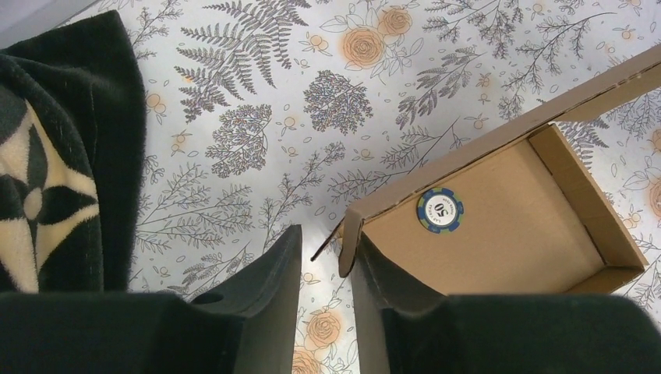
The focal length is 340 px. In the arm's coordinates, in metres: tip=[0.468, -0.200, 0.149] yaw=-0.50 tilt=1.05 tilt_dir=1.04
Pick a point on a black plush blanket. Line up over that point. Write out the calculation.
Black plush blanket: at (72, 91)
Going straight down, the gripper lands at: (321, 240)
Offset right in the picture ≈ -0.208 m
Offset up in the picture ≈ 0.121 m
Picture right, in the arm's axes = (cos(yaw), sin(yaw)) = (cos(-0.50), sin(-0.50)) = (0.878, -0.479)
Picture up, in the arm's axes = (-sin(yaw), cos(yaw)) = (0.479, 0.878)
Move = offset right × picture right + offset up × picture up = -0.208 × (0.878, -0.479) + 0.121 × (0.479, 0.878) = (-0.125, 0.206) m
Target = tip + move = (0.468, -0.200) + (-0.125, 0.206) = (0.343, 0.006) m
Length of the move = √((-0.125)² + 0.206²) = 0.241 m
Already lined up (within 0.02 m)? 0.241 ≥ 0.02, so no
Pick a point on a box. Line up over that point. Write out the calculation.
Box: at (533, 238)
Going straight down, the gripper lands at: (321, 240)
Offset right in the picture ≈ 0.181 m
Offset up in the picture ≈ 0.002 m
Picture right, in the arm's axes = (cos(yaw), sin(yaw)) = (cos(-0.50), sin(-0.50)) = (0.878, -0.479)
Picture up, in the arm's axes = (-sin(yaw), cos(yaw)) = (0.479, 0.878)
Move = offset right × picture right + offset up × picture up = 0.181 × (0.878, -0.479) + 0.002 × (0.479, 0.878) = (0.160, -0.085) m
Target = tip + move = (0.468, -0.200) + (0.160, -0.085) = (0.628, -0.285) m
Length of the move = √(0.160² + (-0.085)²) = 0.181 m
Already lined up (within 0.02 m)? 0.181 ≥ 0.02, so no
